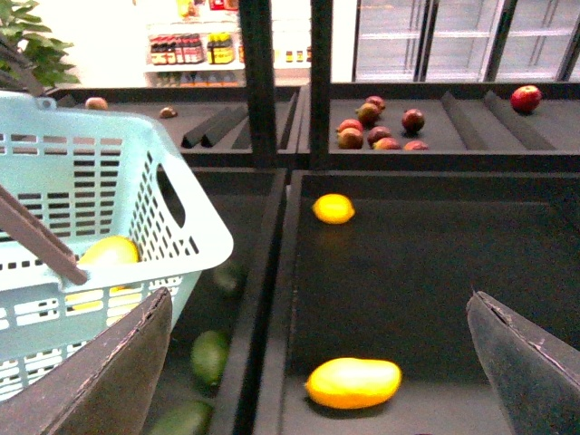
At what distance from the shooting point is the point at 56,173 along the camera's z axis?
1.449ft

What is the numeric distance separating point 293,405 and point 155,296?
0.432 m

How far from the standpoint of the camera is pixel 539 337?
0.078m

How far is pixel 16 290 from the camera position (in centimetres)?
22.3

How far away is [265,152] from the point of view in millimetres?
824

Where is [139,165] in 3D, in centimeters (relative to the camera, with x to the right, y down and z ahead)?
(-20.2, -7.5, 47.9)

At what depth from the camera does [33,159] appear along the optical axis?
421 mm

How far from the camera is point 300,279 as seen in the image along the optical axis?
2.190 ft

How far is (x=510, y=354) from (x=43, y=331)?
1.003ft

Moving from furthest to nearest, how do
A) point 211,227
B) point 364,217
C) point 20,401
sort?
point 364,217 → point 211,227 → point 20,401

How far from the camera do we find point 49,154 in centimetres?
43.5

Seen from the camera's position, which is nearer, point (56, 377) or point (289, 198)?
point (56, 377)

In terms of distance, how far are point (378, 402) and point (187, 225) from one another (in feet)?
1.046

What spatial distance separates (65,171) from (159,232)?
145 millimetres

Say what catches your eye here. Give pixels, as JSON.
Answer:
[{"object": "raised divider", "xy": [273, 298]}]

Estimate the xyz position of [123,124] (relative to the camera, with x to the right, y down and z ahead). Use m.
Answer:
(-0.213, -0.124, 0.458)

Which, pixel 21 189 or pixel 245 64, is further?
pixel 245 64

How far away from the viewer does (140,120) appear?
1.512ft
